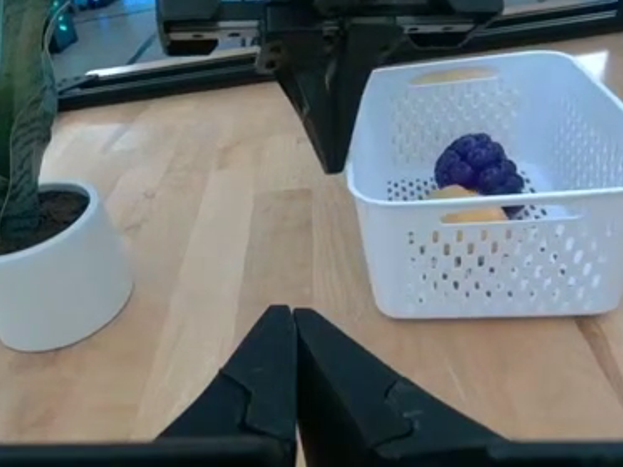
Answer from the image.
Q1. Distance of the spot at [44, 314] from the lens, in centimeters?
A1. 31

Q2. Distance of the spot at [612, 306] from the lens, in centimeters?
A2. 30

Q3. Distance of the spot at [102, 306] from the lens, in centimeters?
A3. 34

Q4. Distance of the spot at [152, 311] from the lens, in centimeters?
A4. 35

